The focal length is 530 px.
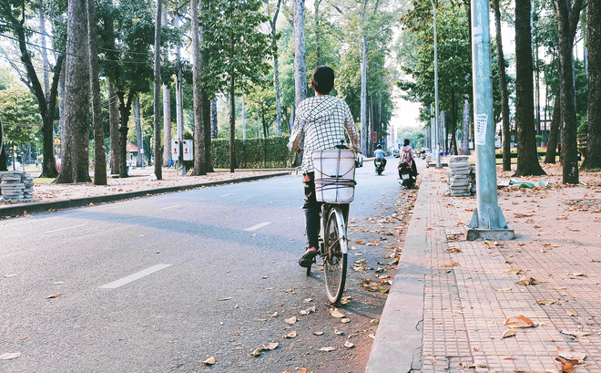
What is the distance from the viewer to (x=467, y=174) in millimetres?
13234

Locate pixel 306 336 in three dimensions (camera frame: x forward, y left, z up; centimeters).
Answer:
(385, -4, -109)

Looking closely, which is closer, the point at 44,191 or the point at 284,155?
the point at 44,191

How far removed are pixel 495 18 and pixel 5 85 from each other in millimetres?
72833

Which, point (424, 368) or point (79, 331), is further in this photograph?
point (79, 331)

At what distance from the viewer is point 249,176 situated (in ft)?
84.7

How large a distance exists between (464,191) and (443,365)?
10.9m

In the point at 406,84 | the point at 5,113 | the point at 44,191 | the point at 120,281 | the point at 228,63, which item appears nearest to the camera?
the point at 120,281

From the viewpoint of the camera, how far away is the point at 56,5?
98.4ft

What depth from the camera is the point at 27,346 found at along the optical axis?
3.63 metres

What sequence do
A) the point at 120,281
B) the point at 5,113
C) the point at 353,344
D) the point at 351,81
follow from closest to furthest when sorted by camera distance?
the point at 353,344 < the point at 120,281 < the point at 5,113 < the point at 351,81

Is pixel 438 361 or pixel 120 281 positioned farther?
pixel 120 281

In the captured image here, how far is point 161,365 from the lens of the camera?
3.33 m

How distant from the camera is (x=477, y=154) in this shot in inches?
278

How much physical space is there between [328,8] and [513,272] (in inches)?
2041

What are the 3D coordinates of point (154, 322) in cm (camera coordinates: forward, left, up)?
(414, 114, -106)

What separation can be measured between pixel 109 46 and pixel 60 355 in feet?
103

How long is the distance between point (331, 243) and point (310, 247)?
0.42m

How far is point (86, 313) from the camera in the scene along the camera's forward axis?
4379 mm

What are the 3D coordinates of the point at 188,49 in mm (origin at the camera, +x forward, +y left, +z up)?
(44750, 9435, 11552)

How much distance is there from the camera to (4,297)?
191 inches

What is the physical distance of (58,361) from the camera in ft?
11.1

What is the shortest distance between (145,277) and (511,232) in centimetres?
451
